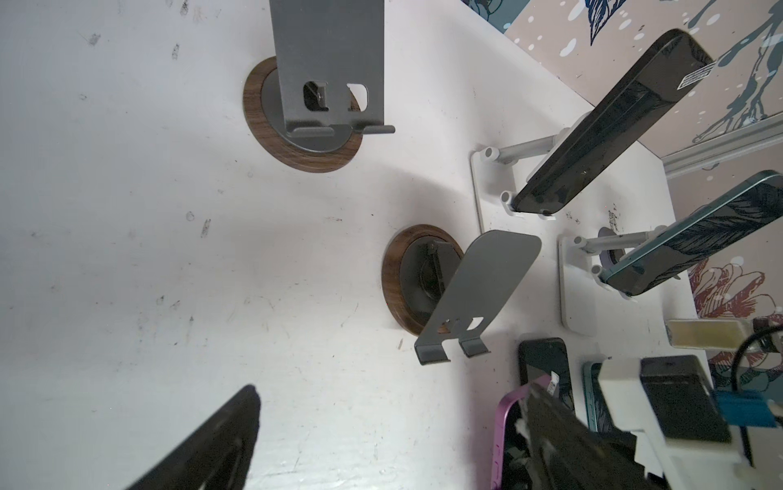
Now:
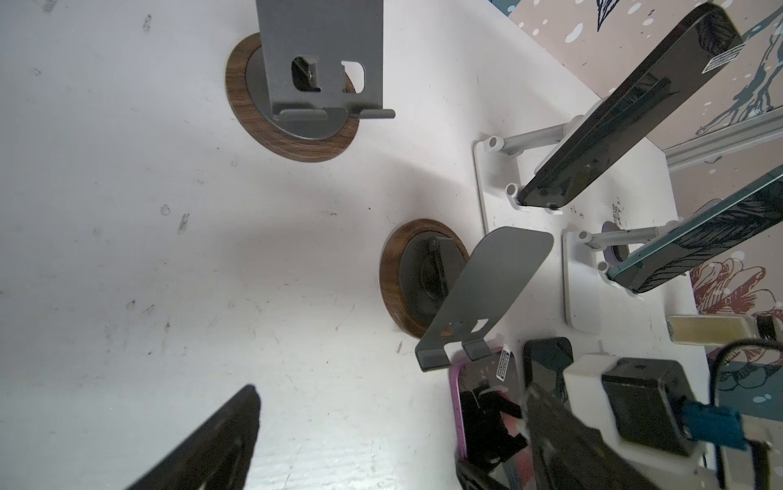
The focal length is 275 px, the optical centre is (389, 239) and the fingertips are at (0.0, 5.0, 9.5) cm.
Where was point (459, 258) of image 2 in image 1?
[456, 260]
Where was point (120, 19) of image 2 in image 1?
[153, 49]
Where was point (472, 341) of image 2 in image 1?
[469, 339]
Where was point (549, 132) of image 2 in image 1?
[540, 143]
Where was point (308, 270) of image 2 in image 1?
[315, 271]
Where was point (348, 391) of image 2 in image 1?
[352, 384]
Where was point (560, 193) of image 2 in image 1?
[557, 200]
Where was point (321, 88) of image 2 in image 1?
[329, 107]
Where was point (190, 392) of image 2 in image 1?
[211, 379]
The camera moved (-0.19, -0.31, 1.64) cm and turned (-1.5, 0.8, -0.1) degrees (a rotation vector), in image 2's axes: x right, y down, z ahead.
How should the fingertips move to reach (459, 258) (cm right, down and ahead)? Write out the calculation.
Match in image 1: (456, 260)
Lens distortion: small
With the camera's turn undone = (456, 260) rotated by (1.5, -0.8, 0.1) degrees = (452, 253)
Disparity in x = 452 - 459 = -7 px, too small to triangulate
Depth ≈ 21.7 cm
Right of the camera = (x - centre x) · depth / focal length = (459 - 389) · 21.7 / 275 = 5.5 cm
Down from the camera = (y - centre y) · depth / focal length = (258 - 239) · 21.7 / 275 = 1.5 cm
From the fingertips = (right, down, depth) - fingertips = (5.5, 1.5, 21.7) - (0.0, 5.0, 9.5) = (5.5, -3.5, 12.2) cm
Between the fingers? no
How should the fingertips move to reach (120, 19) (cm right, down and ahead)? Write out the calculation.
Match in image 1: (153, 49)
Lens distortion: small
With the camera's turn undone = (153, 49) rotated by (1.5, -0.8, 0.1) degrees = (142, 35)
Disparity in x = 142 - 120 = 22 px
Pixels from centre = 142 - 389 = -247 px
Depth = (focal length · move right - pixels from centre · move ahead) / disparity = (275 · (-0.19) - (-247) · 1.64) / 22 = (-52.25 - (-405.08)) / 22 = 352.83 / 22 = 16.0 cm
Right of the camera ≈ -15.7 cm
Down from the camera ≈ -12.0 cm
From the fingertips = (right, down, depth) - fingertips = (-15.7, -12.0, 16.0) - (0.0, 5.0, 9.5) = (-15.7, -17.0, 6.5) cm
Between the fingers? no
